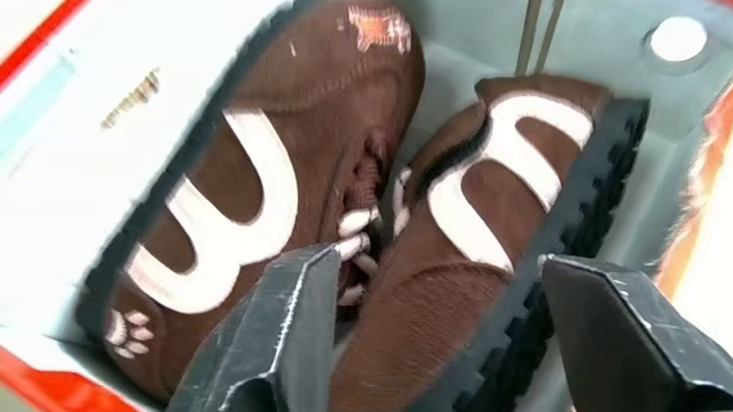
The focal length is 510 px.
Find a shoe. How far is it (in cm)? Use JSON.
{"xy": [280, 170], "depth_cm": 19.2}
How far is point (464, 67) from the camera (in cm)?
27.9
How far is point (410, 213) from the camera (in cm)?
20.0
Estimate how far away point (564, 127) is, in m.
0.192
